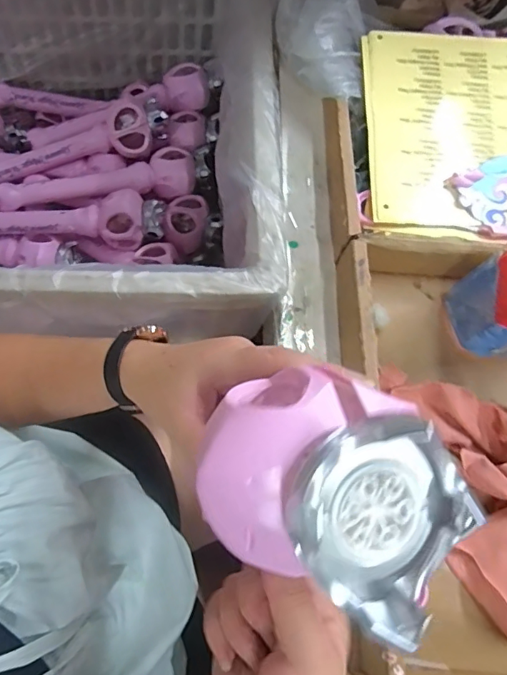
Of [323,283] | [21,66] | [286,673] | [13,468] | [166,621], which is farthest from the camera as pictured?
[21,66]

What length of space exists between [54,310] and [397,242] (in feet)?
1.07

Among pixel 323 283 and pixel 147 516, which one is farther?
pixel 323 283

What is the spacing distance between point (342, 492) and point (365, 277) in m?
0.29

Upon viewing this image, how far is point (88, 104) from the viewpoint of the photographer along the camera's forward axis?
860 millimetres

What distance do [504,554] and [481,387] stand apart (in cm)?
14.0

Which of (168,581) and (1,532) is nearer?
(1,532)

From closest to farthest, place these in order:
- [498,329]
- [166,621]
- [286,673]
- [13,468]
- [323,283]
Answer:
1. [286,673]
2. [13,468]
3. [166,621]
4. [498,329]
5. [323,283]

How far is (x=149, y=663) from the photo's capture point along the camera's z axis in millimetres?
374

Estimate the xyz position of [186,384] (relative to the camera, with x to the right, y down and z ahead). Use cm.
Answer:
(-4.0, 2.6, 27.1)

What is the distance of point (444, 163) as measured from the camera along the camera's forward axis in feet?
1.70

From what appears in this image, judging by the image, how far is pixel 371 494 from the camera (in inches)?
7.44

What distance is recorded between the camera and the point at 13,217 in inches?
29.12

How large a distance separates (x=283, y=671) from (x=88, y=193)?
73.3cm

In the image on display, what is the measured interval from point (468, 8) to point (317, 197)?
0.931 feet

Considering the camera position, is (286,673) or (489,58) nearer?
(286,673)

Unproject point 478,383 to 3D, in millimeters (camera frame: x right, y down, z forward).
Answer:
(195, 40, 492)

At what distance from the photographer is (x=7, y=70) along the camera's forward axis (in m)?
0.82

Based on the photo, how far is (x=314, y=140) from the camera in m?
0.56

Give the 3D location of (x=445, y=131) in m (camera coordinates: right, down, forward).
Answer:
(0.182, -0.207, 0.523)

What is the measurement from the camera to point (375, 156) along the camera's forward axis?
51.3cm

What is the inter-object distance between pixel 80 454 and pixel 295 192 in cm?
35.7

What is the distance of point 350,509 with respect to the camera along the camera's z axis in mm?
187
